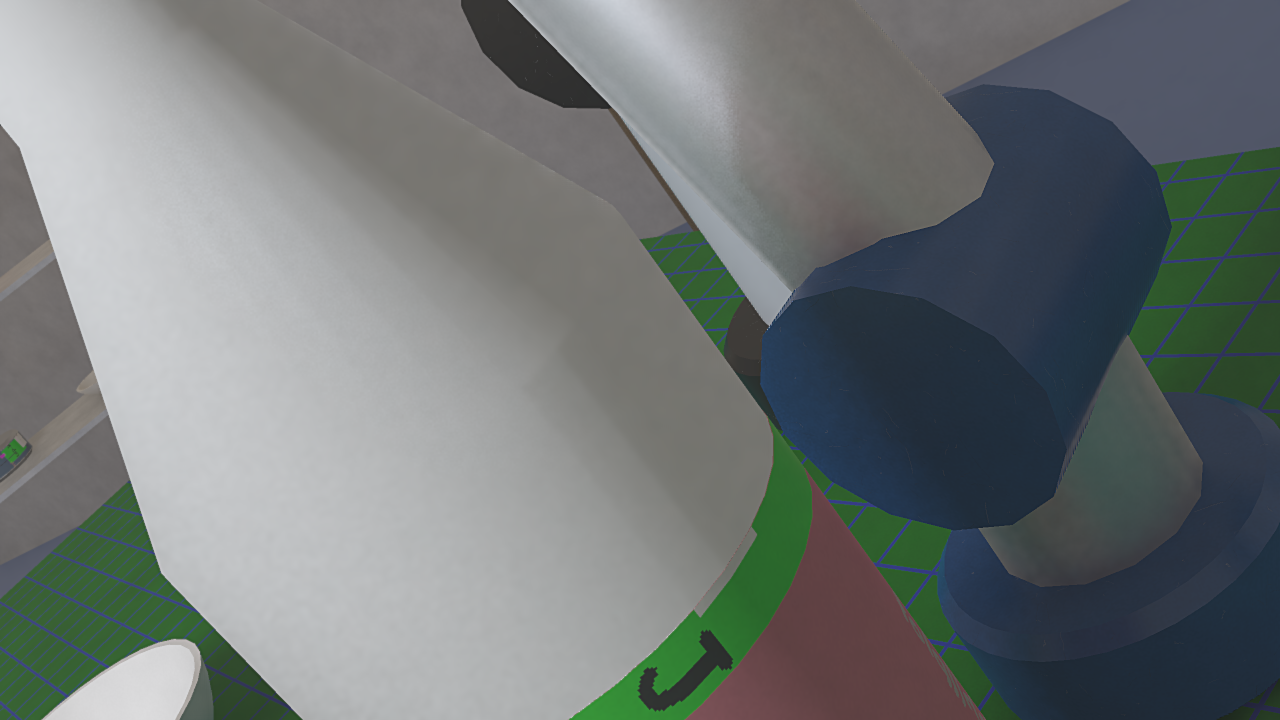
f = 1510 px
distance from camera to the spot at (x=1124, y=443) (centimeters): 31.1
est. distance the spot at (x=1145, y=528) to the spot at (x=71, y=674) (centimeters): 63.7
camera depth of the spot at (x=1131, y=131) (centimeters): 210.4
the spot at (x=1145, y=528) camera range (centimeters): 31.8
